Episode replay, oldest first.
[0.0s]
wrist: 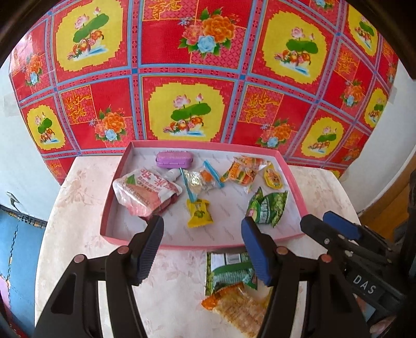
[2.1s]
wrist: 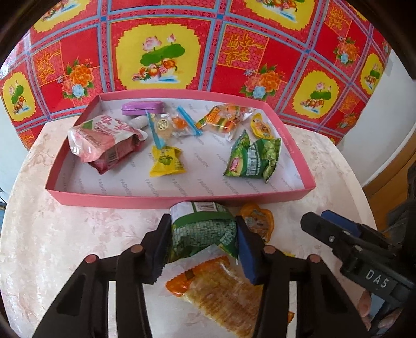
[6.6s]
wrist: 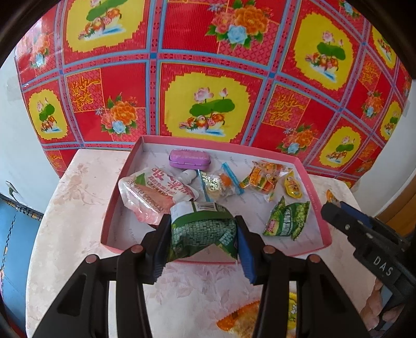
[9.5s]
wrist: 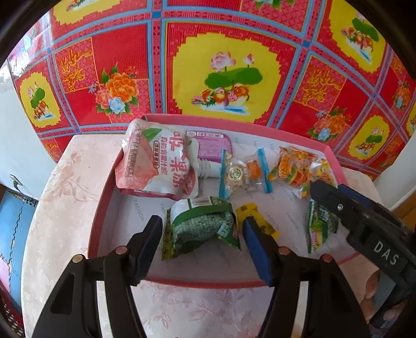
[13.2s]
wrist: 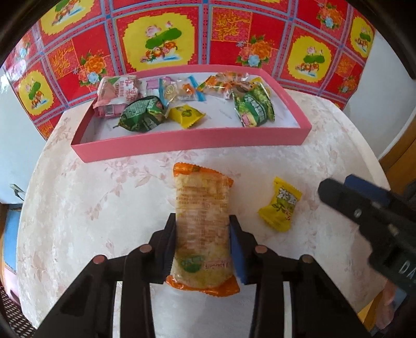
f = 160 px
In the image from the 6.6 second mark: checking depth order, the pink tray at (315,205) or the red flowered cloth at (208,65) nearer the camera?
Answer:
That's the red flowered cloth.
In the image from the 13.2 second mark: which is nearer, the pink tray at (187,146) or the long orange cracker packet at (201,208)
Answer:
Going with the long orange cracker packet.
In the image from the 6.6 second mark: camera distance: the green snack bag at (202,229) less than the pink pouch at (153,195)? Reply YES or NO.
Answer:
YES
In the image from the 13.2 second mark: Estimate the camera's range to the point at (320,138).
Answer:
That's 18.9 cm.
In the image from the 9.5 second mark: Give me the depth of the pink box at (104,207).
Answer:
Around 11.4 cm.
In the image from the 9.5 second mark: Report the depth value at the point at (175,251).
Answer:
About 9.7 cm from the camera.
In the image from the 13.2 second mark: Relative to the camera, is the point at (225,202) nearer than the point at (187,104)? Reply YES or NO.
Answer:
YES
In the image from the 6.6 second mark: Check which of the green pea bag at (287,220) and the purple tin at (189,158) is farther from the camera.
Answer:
It would be the purple tin.
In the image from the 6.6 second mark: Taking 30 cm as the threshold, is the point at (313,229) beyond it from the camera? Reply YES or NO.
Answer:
NO
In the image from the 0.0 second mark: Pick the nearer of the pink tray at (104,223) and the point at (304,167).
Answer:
The pink tray at (104,223) is nearer the lens.
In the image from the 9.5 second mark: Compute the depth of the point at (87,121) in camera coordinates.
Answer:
About 18.2 cm.
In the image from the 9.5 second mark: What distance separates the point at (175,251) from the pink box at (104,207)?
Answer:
Just about 7.0 cm.
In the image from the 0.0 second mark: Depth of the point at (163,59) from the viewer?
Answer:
Maybe 15.9 cm.
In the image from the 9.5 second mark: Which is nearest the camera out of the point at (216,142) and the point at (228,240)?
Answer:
Going with the point at (228,240).
